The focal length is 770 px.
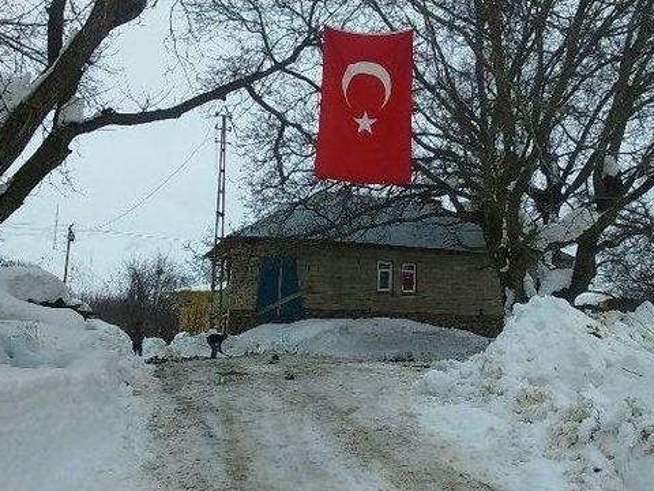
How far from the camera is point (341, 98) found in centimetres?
1029

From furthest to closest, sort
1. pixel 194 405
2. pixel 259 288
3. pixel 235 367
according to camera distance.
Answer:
pixel 259 288
pixel 235 367
pixel 194 405

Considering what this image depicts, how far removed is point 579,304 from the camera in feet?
53.1

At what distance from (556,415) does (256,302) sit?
22368 mm

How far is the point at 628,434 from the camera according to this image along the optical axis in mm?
6675

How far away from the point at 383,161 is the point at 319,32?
5.06 m

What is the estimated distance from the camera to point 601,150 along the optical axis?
514 inches

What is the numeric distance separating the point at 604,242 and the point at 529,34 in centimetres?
851

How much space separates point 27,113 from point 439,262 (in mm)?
22953

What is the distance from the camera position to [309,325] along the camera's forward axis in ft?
86.2

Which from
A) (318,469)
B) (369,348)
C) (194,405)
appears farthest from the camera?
(369,348)

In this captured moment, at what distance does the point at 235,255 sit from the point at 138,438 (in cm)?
1369

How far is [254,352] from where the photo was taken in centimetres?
2164

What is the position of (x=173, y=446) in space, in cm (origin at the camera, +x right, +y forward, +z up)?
(-151, 767, -199)

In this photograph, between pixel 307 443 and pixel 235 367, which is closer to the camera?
pixel 307 443

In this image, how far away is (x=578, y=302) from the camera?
1610 cm

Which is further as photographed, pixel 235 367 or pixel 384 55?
pixel 235 367

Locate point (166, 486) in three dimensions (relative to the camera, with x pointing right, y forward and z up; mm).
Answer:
(-1321, 6406, -1988)

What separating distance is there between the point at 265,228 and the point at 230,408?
1256 cm

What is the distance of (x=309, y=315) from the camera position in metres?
28.1

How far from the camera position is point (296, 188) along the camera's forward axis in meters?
18.9

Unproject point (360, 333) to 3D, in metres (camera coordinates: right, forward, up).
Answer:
(1.10, 25.10, -2.88)

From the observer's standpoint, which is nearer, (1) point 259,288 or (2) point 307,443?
(2) point 307,443
